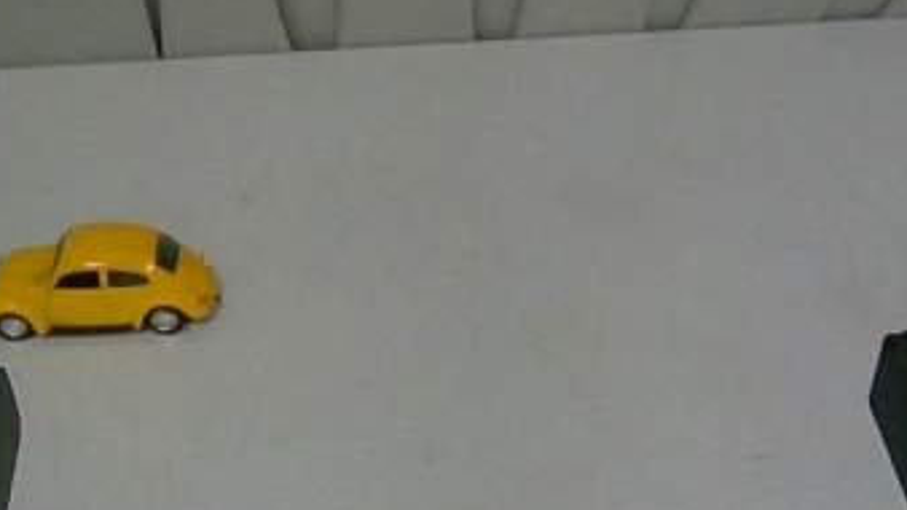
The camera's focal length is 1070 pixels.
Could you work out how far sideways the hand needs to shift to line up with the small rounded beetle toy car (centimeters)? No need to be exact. Left by 10 cm.
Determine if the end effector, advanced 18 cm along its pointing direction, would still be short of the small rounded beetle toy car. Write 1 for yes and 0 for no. 1
